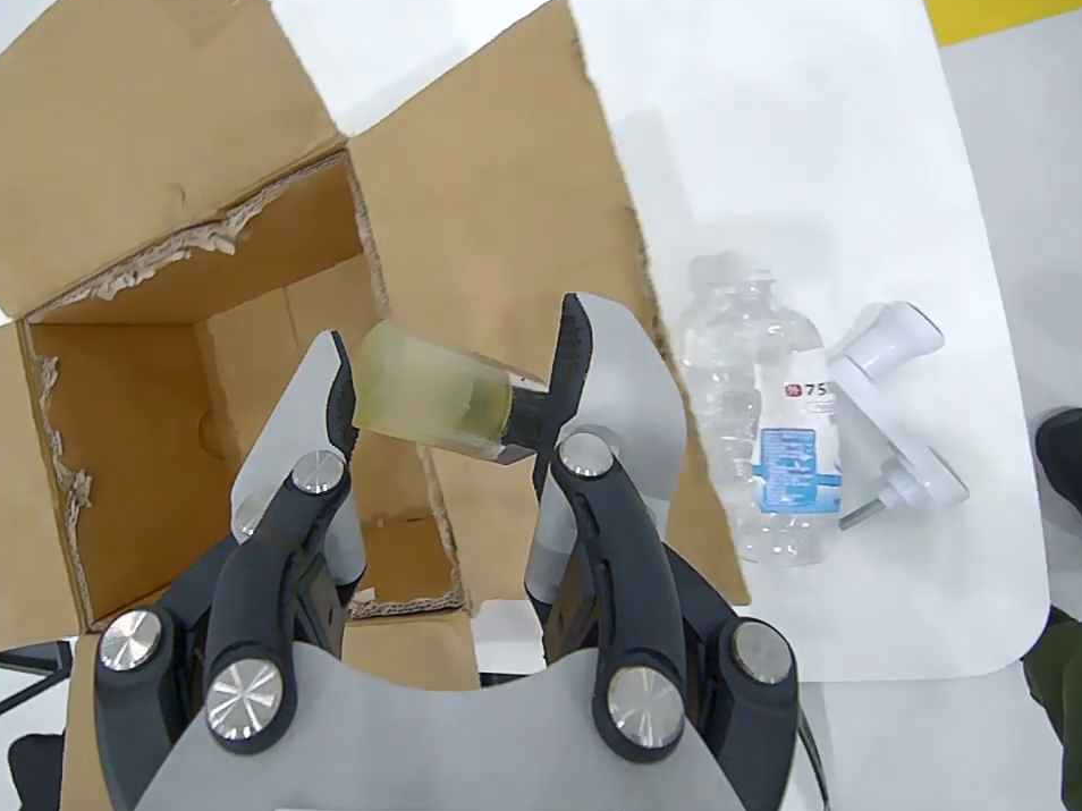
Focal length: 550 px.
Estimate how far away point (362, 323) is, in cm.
45.0
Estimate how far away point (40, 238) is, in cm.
33.5
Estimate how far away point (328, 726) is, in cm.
5.9
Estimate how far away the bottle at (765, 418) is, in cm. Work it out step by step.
Physical span ≈ 18.4 cm
Edge pixels: (729, 252), (797, 562)
Span in the image = √((797 - 729)² + (562 - 252)²) = 317 px
Depth = focal length · physical span / span in the image = 550 · 18.4 / 317 = 31.9 cm
